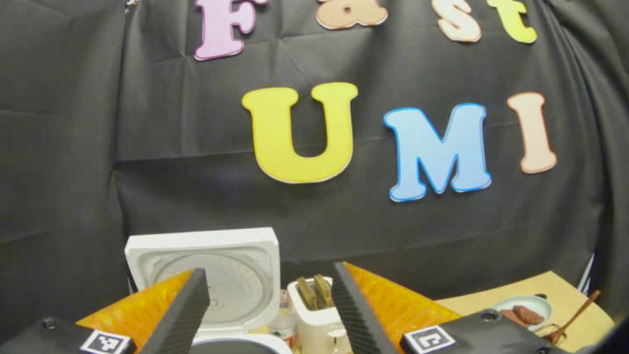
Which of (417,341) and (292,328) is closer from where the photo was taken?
(417,341)

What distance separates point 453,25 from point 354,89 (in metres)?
0.521

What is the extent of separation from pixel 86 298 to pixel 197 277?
93.5 centimetres

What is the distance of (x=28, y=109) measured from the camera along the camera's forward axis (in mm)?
466

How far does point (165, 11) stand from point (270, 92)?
2.290 ft

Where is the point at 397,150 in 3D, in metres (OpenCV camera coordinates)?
(0.268, -0.091, 0.869)

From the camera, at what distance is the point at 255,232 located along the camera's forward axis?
1.465ft

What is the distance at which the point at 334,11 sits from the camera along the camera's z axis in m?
0.855

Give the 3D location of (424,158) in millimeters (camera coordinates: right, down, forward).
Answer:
(357, -61, 862)

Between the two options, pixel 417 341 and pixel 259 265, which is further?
pixel 259 265

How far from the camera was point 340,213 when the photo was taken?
2.920ft

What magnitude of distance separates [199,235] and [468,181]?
2.730 ft

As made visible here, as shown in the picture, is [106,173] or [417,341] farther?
[106,173]

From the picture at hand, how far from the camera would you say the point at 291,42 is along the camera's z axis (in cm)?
86.6

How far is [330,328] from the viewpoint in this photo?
0.534 metres

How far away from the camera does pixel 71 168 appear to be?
0.656 meters

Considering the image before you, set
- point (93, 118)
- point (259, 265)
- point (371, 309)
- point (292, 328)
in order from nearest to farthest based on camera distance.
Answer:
point (371, 309)
point (259, 265)
point (292, 328)
point (93, 118)

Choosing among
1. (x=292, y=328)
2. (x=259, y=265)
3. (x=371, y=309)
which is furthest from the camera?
(x=292, y=328)

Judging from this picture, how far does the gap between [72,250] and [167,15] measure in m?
1.116

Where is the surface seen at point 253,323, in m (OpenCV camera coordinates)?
(-0.104, 0.329, 0.472)

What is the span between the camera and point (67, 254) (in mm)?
594

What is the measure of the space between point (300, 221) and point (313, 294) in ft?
1.037

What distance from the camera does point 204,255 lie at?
0.412 m
